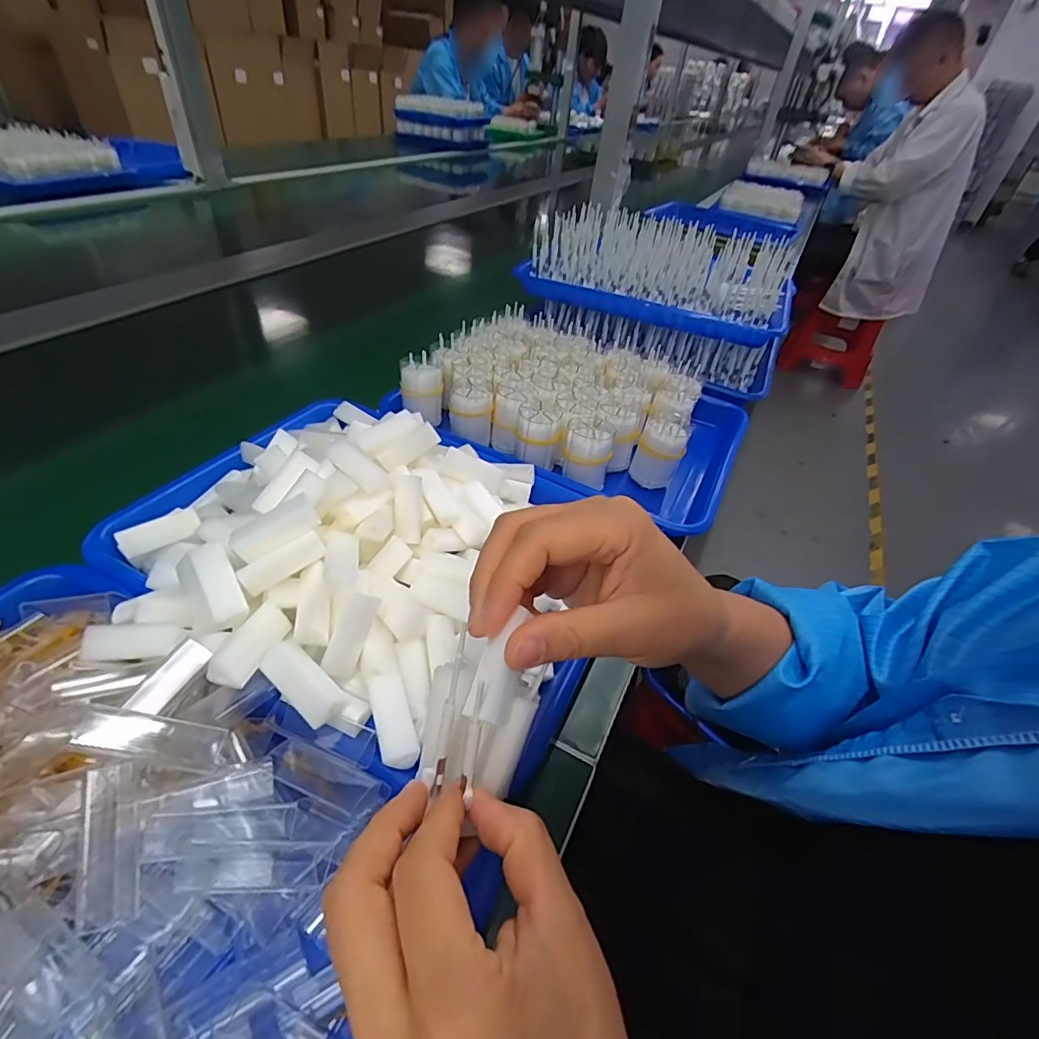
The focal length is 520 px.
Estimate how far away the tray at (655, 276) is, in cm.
66.2
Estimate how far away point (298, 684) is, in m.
0.25
